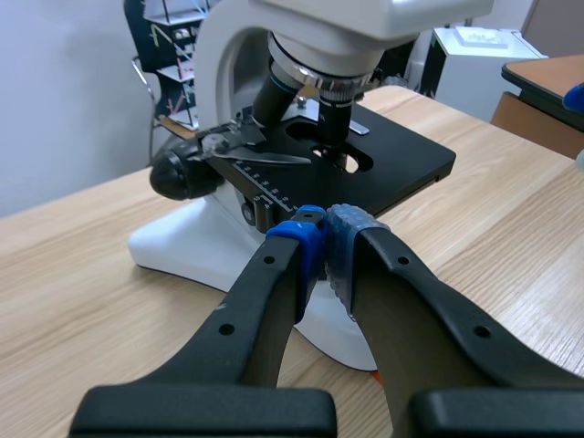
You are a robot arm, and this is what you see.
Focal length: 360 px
**How far does pixel (232, 339) sit from pixel (506, 345)? Use inches. Use a full sentence.**
The distance of pixel (506, 345) from pixel (232, 339) is about 2.0 inches.

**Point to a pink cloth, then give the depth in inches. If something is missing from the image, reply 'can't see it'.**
can't see it

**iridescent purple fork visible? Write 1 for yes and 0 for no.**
0

**Depth to the objective lenses @ (337, 115), please. Use inches. Use a full sentence. If something is missing from the image, reply 'can't see it'.**
From the viewpoint of this photo, the objective lenses @ (337, 115) is 9.4 inches away.

